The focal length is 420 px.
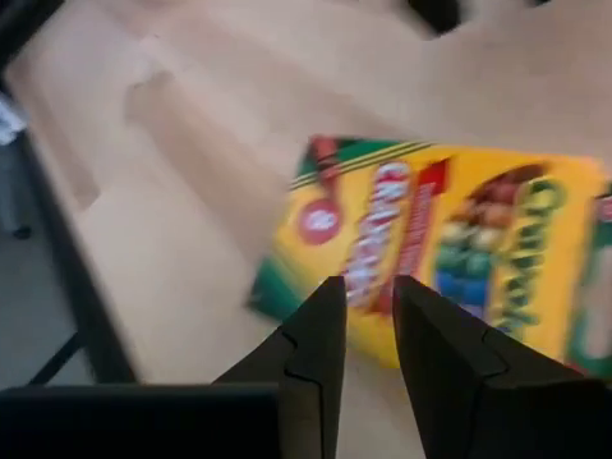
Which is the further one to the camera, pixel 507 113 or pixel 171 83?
pixel 171 83

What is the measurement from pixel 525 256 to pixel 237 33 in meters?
0.195

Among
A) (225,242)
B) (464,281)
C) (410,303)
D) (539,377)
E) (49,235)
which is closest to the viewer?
(539,377)

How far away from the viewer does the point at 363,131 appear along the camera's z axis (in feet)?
0.545

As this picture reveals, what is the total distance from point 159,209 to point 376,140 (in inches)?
4.47

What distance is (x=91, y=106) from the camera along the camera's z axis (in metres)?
0.278

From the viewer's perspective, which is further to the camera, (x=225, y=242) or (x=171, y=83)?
(x=171, y=83)

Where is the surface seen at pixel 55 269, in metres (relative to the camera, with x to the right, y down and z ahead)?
(-0.130, 0.021, 0.226)

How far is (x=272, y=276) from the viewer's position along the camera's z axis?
6.03 inches

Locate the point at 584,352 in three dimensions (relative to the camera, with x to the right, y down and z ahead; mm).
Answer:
(72, 32, 103)

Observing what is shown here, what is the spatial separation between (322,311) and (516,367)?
0.037m

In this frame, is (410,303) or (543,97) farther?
(543,97)

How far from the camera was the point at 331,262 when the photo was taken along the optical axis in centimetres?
13.8

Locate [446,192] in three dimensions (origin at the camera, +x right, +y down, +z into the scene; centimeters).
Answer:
(4.4, -1.2, 12.9)

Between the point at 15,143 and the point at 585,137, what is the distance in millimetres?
344

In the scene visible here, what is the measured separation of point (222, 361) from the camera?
156 millimetres

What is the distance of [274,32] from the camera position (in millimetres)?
218

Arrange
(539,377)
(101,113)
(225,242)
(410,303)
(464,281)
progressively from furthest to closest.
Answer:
(101,113) > (225,242) > (464,281) > (410,303) > (539,377)

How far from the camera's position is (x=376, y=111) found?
16.7 centimetres

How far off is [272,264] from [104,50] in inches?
9.45

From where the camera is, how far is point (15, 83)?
1.159 ft

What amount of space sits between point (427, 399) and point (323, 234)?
70 millimetres

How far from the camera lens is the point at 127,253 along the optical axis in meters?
0.205
